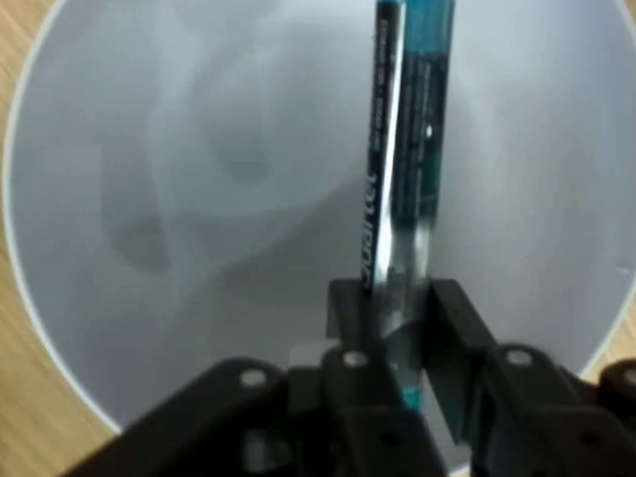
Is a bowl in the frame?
yes
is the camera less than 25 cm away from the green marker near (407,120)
yes
